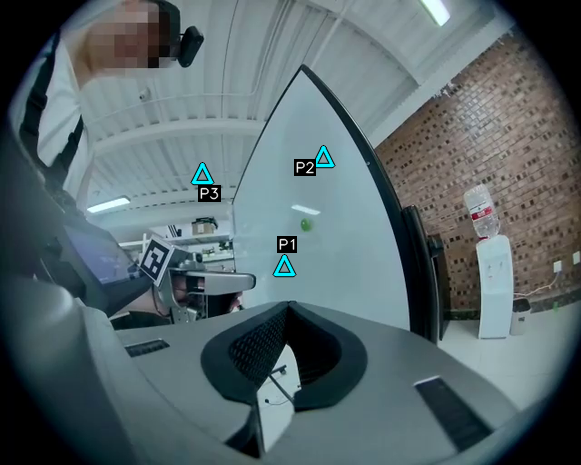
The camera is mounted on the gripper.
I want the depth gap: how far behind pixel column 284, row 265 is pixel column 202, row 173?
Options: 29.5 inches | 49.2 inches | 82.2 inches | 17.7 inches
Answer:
82.2 inches
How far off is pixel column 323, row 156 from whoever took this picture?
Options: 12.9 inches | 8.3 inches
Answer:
12.9 inches
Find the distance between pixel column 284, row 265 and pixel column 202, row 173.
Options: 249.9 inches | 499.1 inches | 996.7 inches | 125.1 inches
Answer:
125.1 inches
